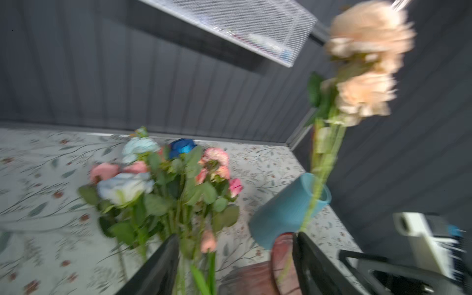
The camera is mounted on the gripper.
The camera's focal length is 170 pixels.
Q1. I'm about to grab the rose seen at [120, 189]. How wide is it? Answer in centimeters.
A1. 5.3 cm

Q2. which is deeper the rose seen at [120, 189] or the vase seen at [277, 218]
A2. the vase

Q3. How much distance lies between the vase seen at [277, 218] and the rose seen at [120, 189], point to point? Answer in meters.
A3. 0.320 m

